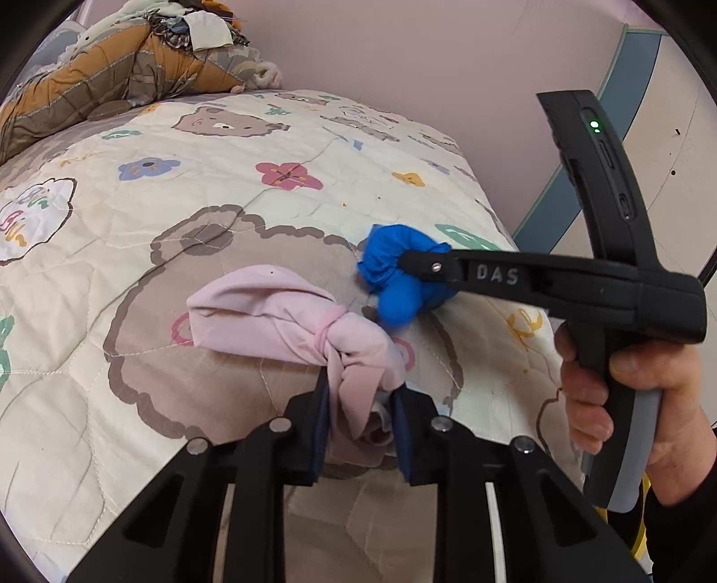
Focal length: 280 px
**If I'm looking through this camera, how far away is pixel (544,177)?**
1240 millimeters

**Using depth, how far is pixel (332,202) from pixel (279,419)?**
240 millimeters

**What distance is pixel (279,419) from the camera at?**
79 millimeters

